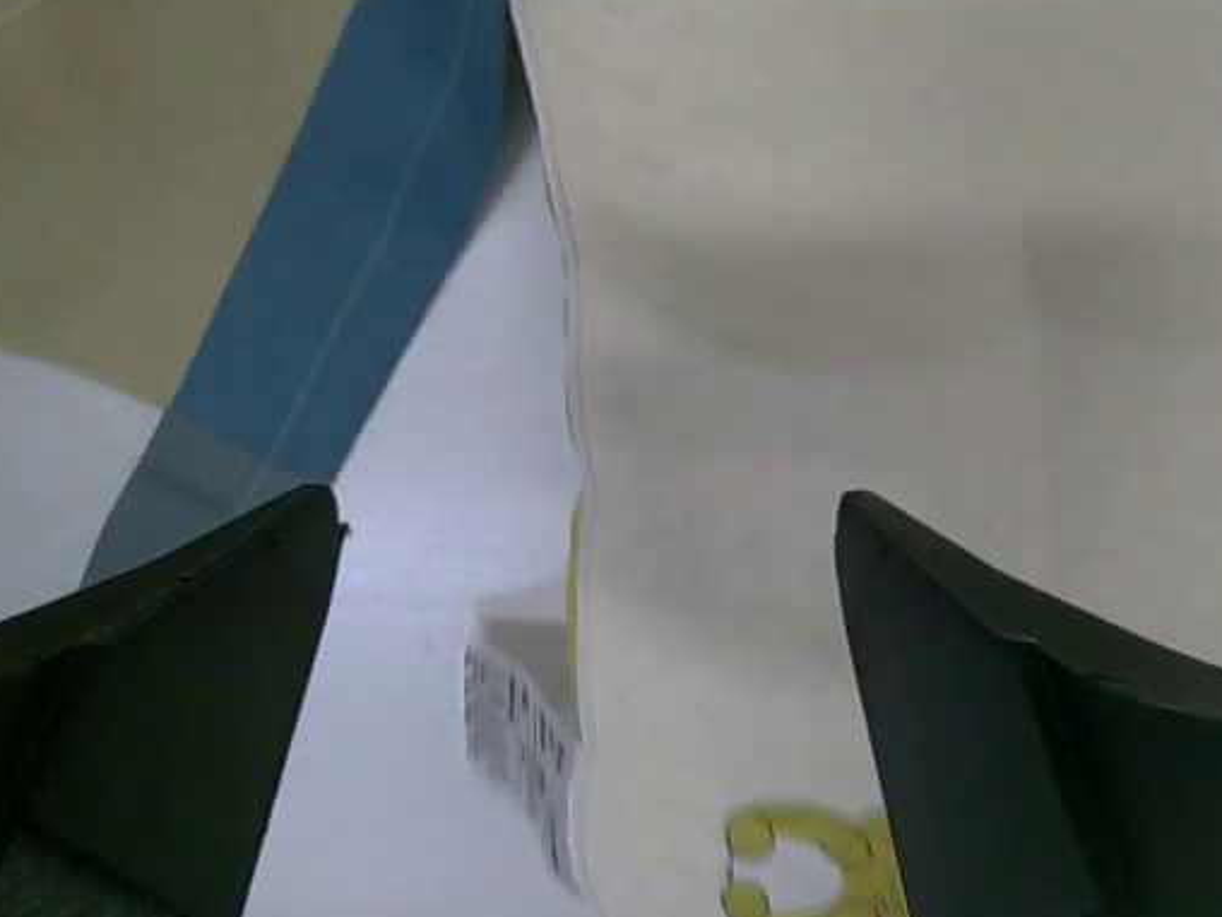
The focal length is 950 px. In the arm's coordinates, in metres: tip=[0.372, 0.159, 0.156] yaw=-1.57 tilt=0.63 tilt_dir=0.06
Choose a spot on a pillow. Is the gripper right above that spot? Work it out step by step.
Pillow: at (953, 128)
Going straight down, the gripper lands at: (623, 341)
Gap right in the picture: about 0.092 m
Gap up in the picture: about 0.061 m
Picture right, in the arm's axes = (cos(yaw), sin(yaw)) = (cos(-1.57), sin(-1.57)) = (0.001, -1.000)
Picture up, in the arm's axes = (-sin(yaw), cos(yaw)) = (1.000, 0.001)
Move = gap right * picture right + gap up * picture up = 0.092 * (0.001, -1.000) + 0.061 * (1.000, 0.001) = (0.061, -0.092) m
Goal = tip + move = (0.372, 0.159) + (0.061, -0.092) = (0.433, 0.067) m
Distance to move = sqrt(0.061^2 + (-0.092)^2) = 0.110 m
Lined up (within 0.02 m)? 0.110 >= 0.02, so no
